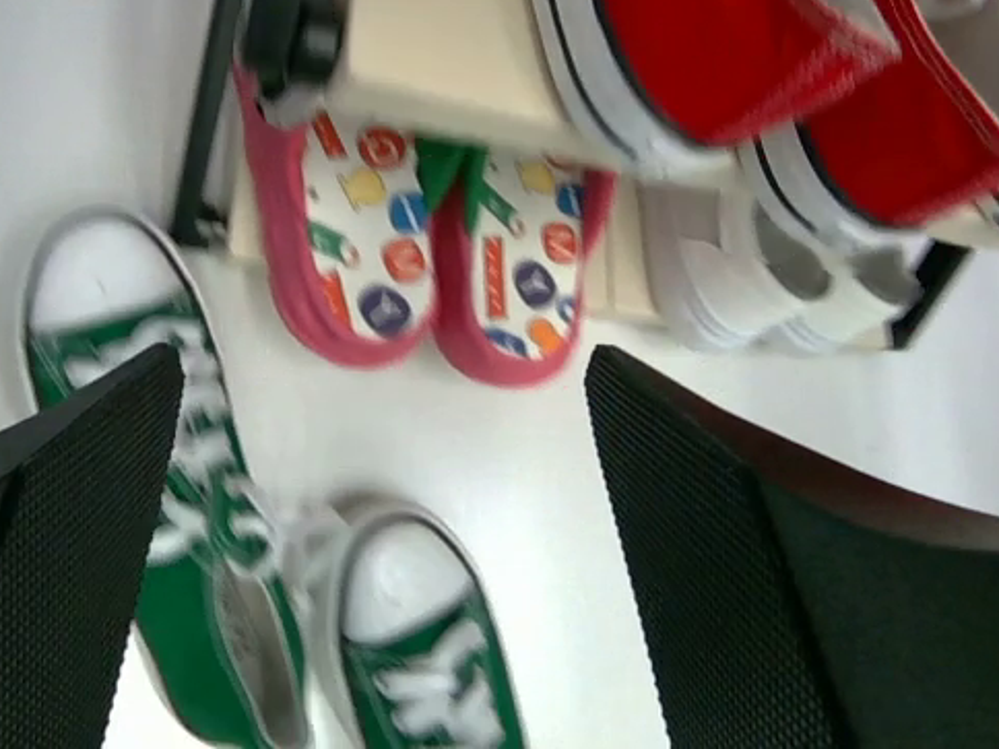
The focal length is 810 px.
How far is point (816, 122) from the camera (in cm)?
23.4
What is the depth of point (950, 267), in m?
0.548
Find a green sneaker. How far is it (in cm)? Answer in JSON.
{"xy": [413, 671], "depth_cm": 37.2}
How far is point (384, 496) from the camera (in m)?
0.436
